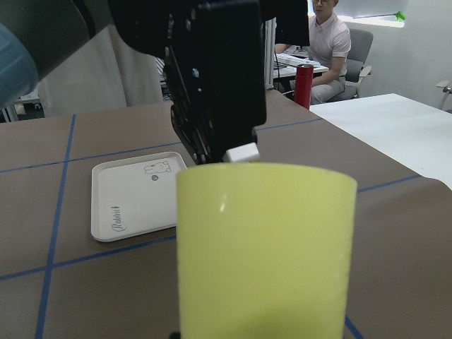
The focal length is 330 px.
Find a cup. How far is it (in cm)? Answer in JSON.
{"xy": [265, 229], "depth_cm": 11.2}
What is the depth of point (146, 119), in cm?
114.6
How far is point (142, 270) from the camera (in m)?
0.535
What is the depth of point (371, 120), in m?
1.348
